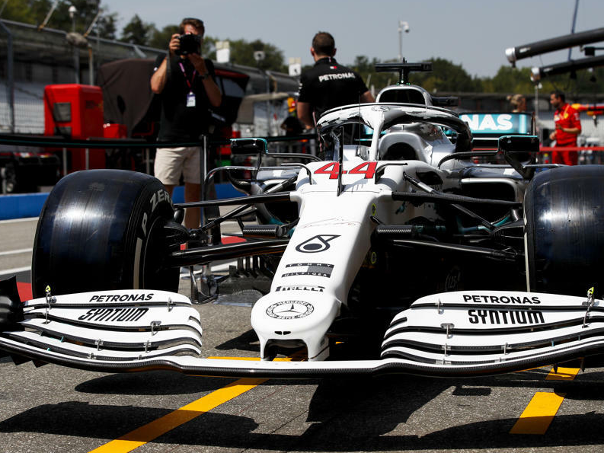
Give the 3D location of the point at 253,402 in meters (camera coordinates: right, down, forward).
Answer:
(-0.23, 0.82, 3.95)

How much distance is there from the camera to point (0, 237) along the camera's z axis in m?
12.3

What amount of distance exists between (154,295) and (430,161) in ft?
9.37

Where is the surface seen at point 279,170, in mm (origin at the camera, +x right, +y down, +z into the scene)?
(-170, -414, 6293)

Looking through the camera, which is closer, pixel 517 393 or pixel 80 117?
pixel 517 393

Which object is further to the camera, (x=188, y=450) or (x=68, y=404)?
(x=68, y=404)

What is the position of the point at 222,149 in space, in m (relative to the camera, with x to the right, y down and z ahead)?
(-2.16, -2.10, 23.11)

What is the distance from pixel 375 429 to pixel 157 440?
89 cm

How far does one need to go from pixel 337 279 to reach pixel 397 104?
7.47ft

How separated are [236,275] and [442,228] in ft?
4.34

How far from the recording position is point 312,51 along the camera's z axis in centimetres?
871

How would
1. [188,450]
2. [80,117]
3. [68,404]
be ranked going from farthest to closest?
[80,117]
[68,404]
[188,450]

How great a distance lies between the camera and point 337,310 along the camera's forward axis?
3560 mm

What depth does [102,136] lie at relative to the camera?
2118 centimetres

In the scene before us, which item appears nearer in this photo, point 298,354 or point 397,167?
point 298,354

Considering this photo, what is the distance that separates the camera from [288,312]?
11.3ft

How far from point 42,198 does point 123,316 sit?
1367cm

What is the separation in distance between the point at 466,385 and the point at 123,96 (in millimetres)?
19924

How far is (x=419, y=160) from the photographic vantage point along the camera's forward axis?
5.51 meters

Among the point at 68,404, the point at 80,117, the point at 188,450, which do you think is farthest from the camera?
the point at 80,117

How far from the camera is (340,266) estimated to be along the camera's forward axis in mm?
3818

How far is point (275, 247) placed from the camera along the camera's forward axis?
4.45 meters

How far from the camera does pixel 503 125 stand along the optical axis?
11.3 m
